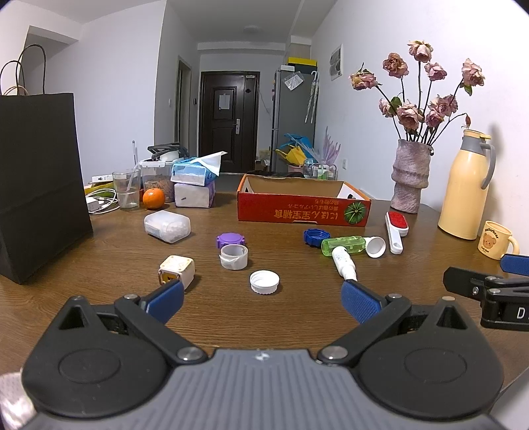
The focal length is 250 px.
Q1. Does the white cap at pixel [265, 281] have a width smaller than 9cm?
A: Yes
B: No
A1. A: Yes

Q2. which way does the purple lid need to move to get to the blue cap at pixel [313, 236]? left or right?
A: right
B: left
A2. A: right

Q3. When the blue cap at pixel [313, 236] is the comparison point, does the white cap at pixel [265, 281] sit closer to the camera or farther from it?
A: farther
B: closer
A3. B: closer

